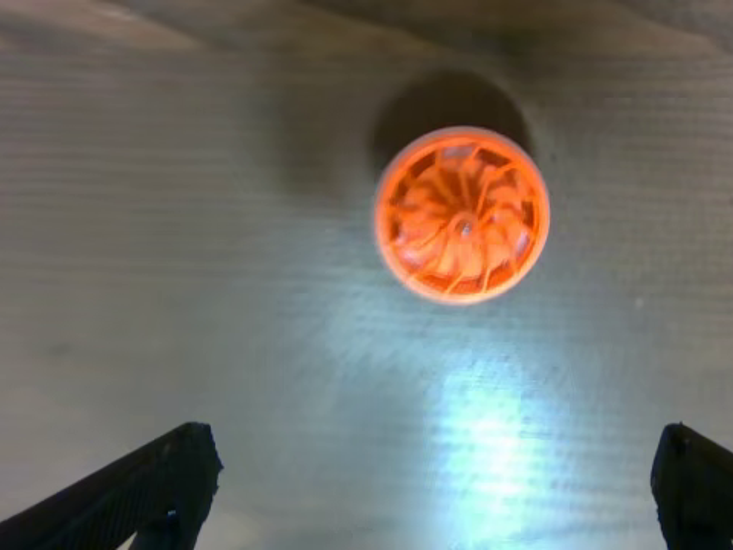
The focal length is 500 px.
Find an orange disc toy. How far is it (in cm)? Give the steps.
Position in the image: (461, 199)
Edge pixels: (461, 127), (461, 303)
Size in pixels = 303 − 127 = 176 px
Actual size ≈ 5.1 cm
Depth = focal length × actual size ÷ size in pixels = 500 × 5.1 ÷ 176 = 14.5 cm
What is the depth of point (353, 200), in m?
0.166
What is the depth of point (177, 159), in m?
0.161
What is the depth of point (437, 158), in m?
0.139
